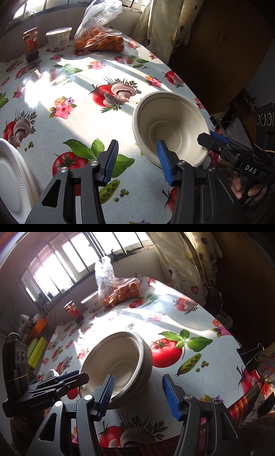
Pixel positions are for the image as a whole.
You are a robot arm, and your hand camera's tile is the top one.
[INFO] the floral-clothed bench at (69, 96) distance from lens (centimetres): 18.3
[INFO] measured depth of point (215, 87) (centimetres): 69.9
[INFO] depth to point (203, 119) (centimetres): 15.6
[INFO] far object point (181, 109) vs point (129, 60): point (129, 60)
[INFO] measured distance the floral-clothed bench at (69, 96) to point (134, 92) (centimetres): 14.8
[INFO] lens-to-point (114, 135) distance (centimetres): 17.0
